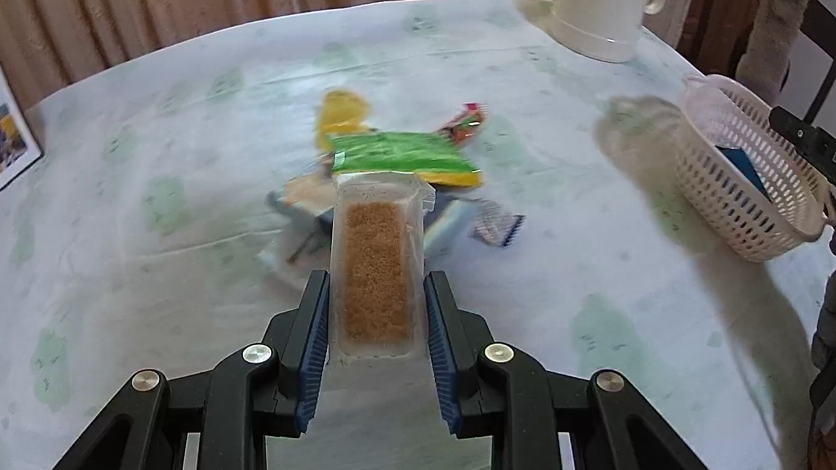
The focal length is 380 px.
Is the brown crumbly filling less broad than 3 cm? yes
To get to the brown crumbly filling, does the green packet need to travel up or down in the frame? down
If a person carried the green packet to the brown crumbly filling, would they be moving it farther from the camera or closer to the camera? closer
